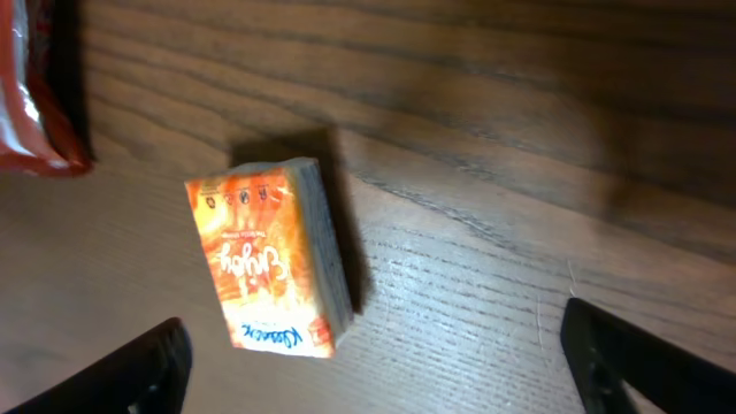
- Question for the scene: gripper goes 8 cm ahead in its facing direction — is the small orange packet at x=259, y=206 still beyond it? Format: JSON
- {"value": false}
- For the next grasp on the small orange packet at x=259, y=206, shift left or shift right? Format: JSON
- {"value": "left"}
